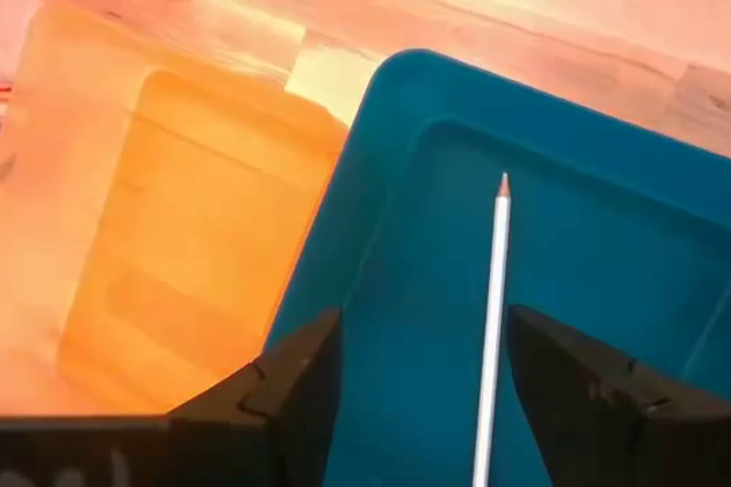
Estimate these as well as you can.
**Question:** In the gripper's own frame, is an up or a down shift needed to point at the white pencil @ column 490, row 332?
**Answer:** Down.

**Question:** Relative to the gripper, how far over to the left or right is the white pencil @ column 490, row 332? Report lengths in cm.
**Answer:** Right 4.6cm.

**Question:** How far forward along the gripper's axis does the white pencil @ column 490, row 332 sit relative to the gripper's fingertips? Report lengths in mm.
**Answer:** 104mm.

